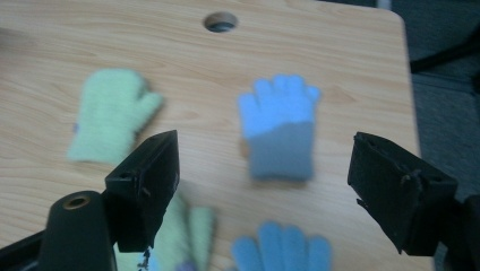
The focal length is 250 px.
Q1. Quick check: width of the green mitten at x=119, y=106, in centimetres? Roughly is fine.
A1. about 7 centimeters

Q2. I want to know how far the green mitten at x=119, y=106 is from the camera. I need it in centimetres. Roughly is fine.
A2. about 25 centimeters

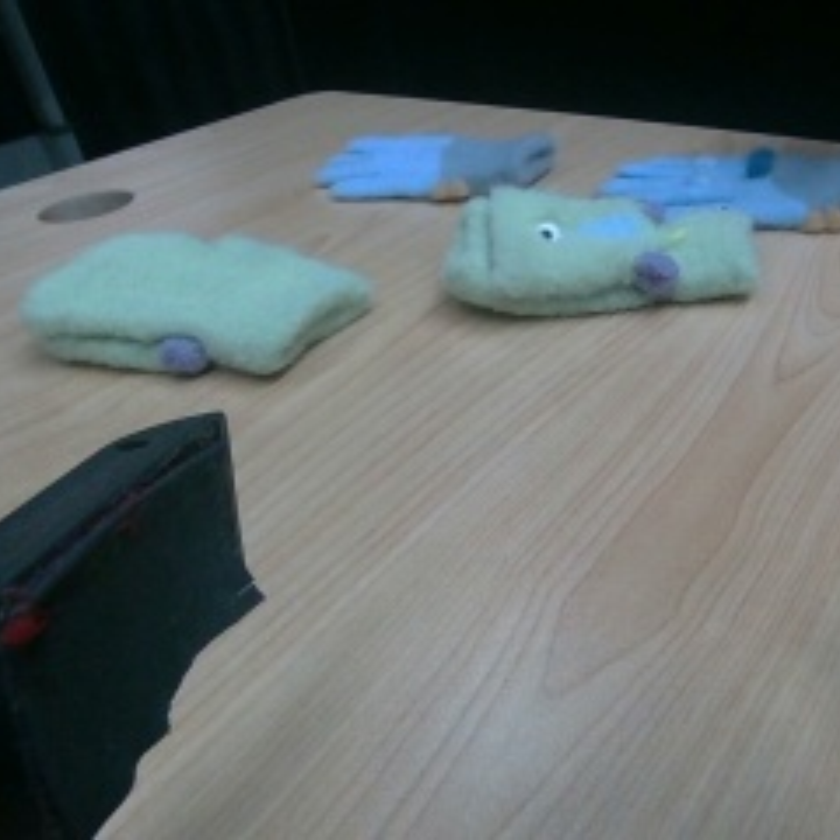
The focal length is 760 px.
Q3. I want to know how far the fuzzy blue glove at x=806, y=194 is from the camera. I need it in centimetres. Roughly is fine.
A3. about 33 centimeters

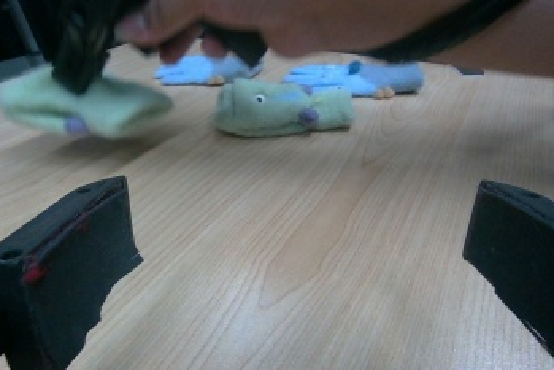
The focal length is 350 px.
Q4. I want to know how far the plush toy at x=262, y=110 is from the camera. I need it in centimetres. Roughly is fine.
A4. about 27 centimeters

